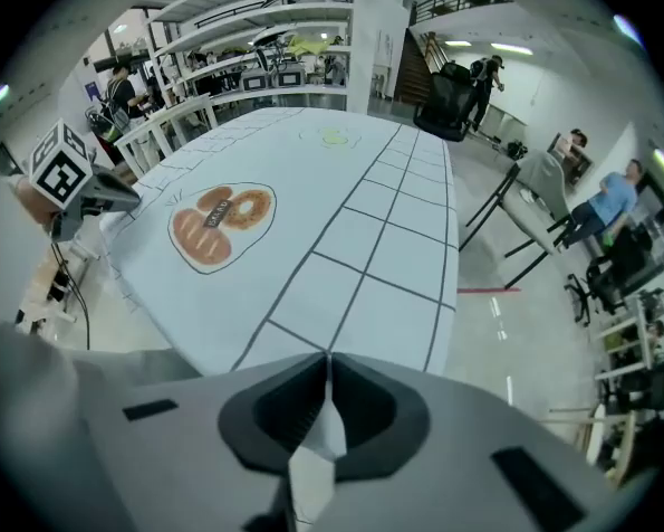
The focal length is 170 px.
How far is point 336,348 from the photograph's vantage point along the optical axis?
10.2 centimetres

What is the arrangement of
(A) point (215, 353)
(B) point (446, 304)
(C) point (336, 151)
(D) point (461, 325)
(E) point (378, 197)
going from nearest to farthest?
(A) point (215, 353), (B) point (446, 304), (E) point (378, 197), (C) point (336, 151), (D) point (461, 325)

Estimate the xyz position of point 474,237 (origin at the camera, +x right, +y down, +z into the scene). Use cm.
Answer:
(110.7, -23.0, 107.6)

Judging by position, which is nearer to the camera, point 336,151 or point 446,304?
point 446,304

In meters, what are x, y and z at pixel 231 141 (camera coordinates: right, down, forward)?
(-0.213, -0.270, 0.283)

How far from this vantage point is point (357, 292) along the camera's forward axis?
12.3cm

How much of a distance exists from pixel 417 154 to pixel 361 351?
0.34 metres

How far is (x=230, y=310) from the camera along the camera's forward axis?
0.368ft

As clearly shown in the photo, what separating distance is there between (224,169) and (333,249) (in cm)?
23.1

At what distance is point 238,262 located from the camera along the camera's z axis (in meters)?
0.13

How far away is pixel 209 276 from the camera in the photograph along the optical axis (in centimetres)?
12.5

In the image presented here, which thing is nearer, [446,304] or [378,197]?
[446,304]

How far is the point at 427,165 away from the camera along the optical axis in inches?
9.54

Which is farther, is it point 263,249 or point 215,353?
point 263,249

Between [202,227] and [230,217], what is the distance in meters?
0.03

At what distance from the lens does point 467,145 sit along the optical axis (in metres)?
1.90

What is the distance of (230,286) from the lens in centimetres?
12.2

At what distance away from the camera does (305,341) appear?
0.342 feet

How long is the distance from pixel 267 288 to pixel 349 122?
0.44m

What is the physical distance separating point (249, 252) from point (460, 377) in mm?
1018

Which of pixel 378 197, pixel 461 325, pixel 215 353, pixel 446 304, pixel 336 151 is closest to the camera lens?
pixel 215 353

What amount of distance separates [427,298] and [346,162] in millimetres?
213

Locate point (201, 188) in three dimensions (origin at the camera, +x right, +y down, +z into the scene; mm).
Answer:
(-186, -113, 193)
